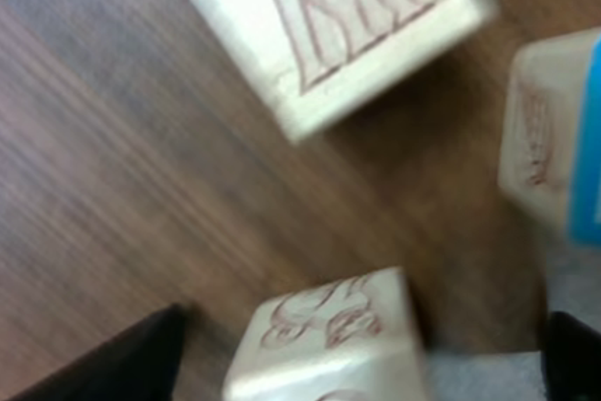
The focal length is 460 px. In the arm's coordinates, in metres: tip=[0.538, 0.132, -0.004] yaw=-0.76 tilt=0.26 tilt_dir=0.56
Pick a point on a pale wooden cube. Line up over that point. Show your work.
Pale wooden cube: pixel (328, 362)
Going straight down, the gripper lands at: (361, 333)
Gap right in the picture ≈ -0.006 m
Gap up in the picture ≈ 0.009 m (measured in the arm's xy plane; from this camera angle, the point appears below the landing spot)
Picture right, in the arm's axes = (cos(yaw), sin(yaw)) = (cos(-0.76), sin(-0.76)) = (0.725, -0.689)
Picture up, in the arm's axes = (-sin(yaw), cos(yaw)) = (0.689, 0.725)
Move = gap right × picture right + gap up × picture up = -0.006 × (0.725, -0.689) + 0.009 × (0.689, 0.725) = (0.002, 0.011) m
Target = tip + move = (0.538, 0.132) + (0.002, 0.011) = (0.540, 0.143) m
Length of the move = √(0.002² + 0.011²) = 0.011 m
Lined up to begin with (within 0.02 m)? 0.011 < 0.02, so yes
